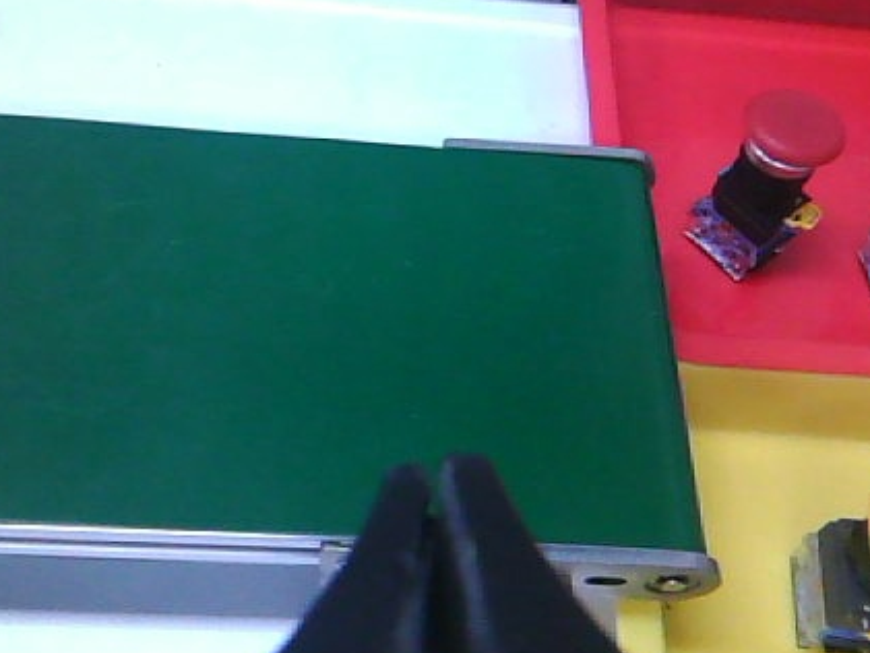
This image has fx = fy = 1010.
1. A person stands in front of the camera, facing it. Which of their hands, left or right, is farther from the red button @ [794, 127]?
right
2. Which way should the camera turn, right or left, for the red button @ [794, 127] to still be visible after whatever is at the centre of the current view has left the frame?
right
